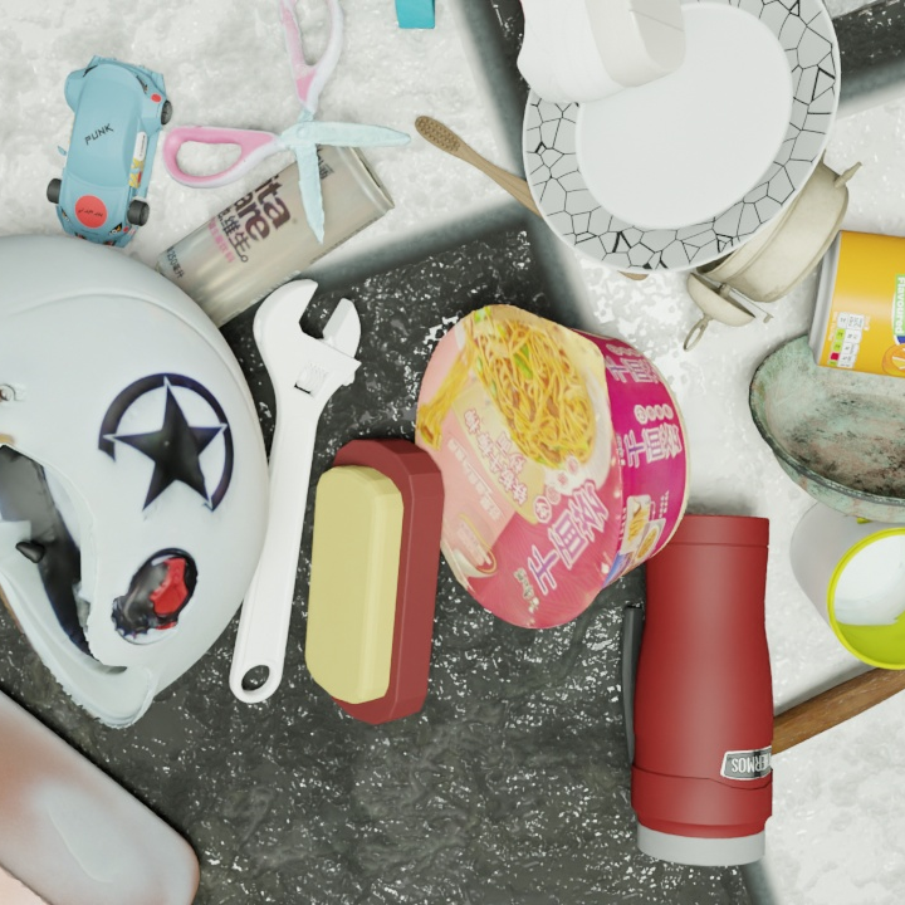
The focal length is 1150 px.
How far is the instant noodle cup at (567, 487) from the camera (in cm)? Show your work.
Edge pixels: (524, 309), (524, 628)
Real span across the line of sight ≈ 18.0 cm
Span in the image = 628 - 309 = 319 px
Depth = focal length · real span / span in the image = 1150 · 18.0 / 319 = 64.9 cm
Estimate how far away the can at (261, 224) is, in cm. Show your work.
Edge pixels: (185, 292), (370, 167)
Real span across the line of sight ≈ 13.0 cm
Span in the image = √((370 - 185)² + (292 - 167)²) = 223 px
Depth = focal length · real span / span in the image = 1150 · 13.0 / 223 = 67.0 cm
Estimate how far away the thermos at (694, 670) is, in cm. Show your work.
Edge pixels: (703, 515), (703, 866)
Real span across the line of sight ≈ 21.4 cm
Span in the image = 866 - 515 = 351 px
Depth = focal length · real span / span in the image = 1150 · 21.4 / 351 = 70.1 cm
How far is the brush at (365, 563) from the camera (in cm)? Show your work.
Edge pixels: (385, 438), (362, 721)
Real span across the line of sight ≈ 17.1 cm
Span in the image = √((385 - 362)² + (721 - 438)²) = 284 px
Depth = focal length · real span / span in the image = 1150 · 17.1 / 284 = 69.2 cm
